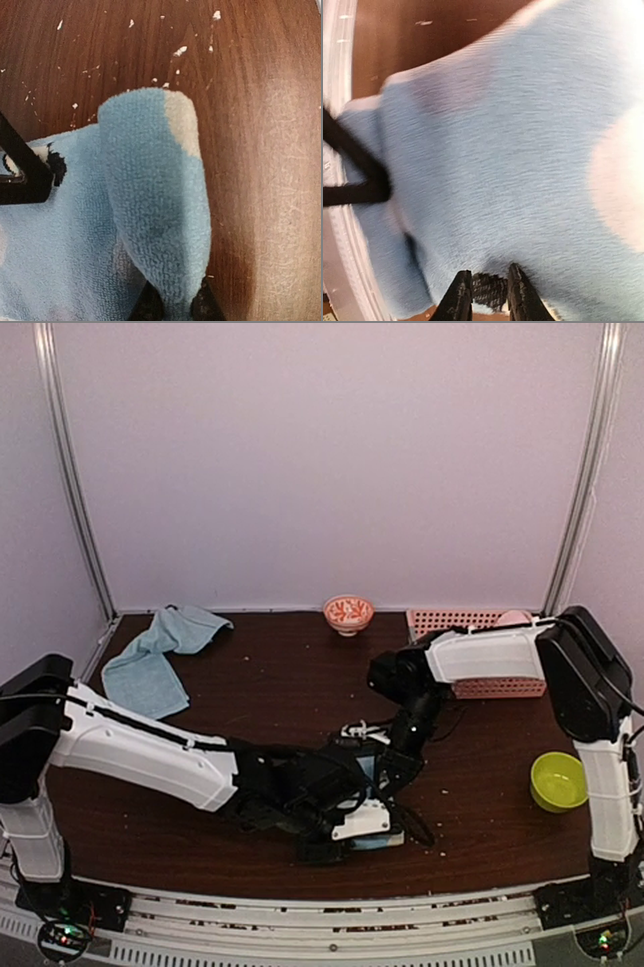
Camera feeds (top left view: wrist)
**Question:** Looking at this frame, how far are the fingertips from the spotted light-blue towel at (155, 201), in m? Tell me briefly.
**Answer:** The spotted light-blue towel at (155, 201) is located 0.047 metres from the end effector's fingertips.

